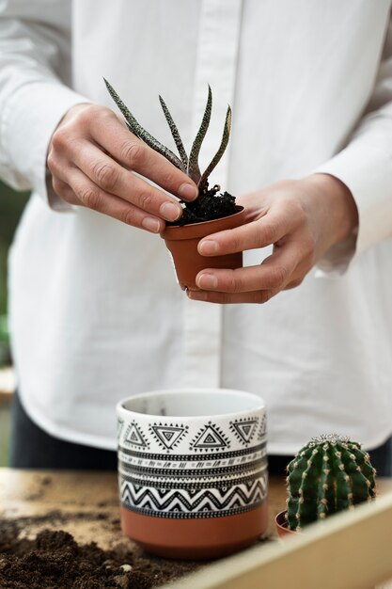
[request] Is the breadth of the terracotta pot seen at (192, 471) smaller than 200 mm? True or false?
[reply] true
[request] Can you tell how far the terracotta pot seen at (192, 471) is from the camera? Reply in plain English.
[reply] The camera's distance to the terracotta pot seen at (192, 471) comes out to 845 mm.
